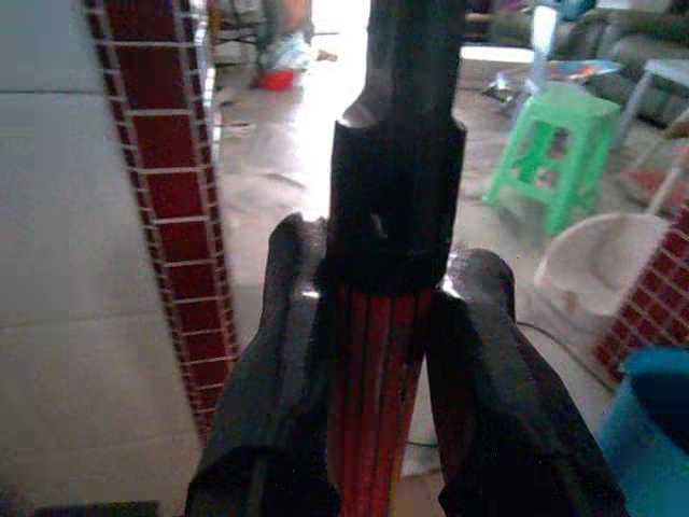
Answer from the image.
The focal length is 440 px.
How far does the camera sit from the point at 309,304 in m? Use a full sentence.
The range from the camera to the point at 309,304 is 0.073 meters.
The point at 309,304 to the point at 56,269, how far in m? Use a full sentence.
From the point at 309,304 to the point at 56,269 it is 0.428 meters.
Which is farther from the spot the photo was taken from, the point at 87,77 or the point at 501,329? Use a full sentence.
Between the point at 501,329 and the point at 87,77, the one that lies farther from the camera is the point at 87,77.
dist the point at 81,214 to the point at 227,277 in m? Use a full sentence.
The distance of the point at 81,214 from the point at 227,277 is about 0.142 meters.
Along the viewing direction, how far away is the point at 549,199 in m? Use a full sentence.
The estimated depth of the point at 549,199 from the camera is 1.441 meters.
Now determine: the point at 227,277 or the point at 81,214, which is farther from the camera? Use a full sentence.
Between the point at 227,277 and the point at 81,214, the one lying at greater depth is the point at 227,277.
